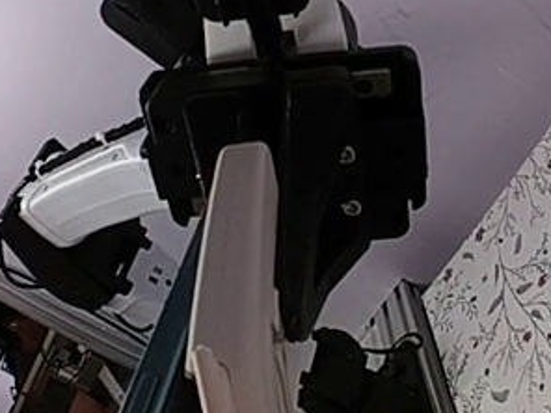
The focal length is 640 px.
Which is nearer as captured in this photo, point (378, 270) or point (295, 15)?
point (295, 15)

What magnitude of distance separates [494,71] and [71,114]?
20.46 inches

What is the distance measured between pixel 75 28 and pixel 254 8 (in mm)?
594

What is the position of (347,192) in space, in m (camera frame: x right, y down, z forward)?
(0.024, -0.005, 0.210)

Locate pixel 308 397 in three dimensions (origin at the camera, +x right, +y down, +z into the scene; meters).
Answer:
(0.030, 0.191, 0.617)

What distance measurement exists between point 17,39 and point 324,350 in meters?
0.508

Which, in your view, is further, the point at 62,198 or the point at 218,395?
the point at 62,198

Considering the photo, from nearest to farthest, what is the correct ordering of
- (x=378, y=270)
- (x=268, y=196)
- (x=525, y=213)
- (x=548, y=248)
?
(x=268, y=196) < (x=548, y=248) < (x=525, y=213) < (x=378, y=270)

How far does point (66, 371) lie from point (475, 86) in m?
0.827

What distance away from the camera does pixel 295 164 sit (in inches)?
7.35

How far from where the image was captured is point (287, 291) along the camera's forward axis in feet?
0.529

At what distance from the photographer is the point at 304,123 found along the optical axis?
192 mm

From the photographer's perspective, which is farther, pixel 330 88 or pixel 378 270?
pixel 378 270

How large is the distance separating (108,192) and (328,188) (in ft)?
0.898

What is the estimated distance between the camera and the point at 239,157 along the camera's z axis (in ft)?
0.493

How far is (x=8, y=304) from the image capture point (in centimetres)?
85.5

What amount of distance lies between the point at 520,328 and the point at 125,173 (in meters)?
0.386

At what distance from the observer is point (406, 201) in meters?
0.238

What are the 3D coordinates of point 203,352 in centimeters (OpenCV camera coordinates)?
(-1.1, 2.2, 9.5)

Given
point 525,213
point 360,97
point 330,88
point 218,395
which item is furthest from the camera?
point 525,213

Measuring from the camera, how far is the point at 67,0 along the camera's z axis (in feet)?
2.278

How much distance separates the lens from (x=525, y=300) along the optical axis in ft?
1.875

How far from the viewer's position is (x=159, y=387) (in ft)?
0.326
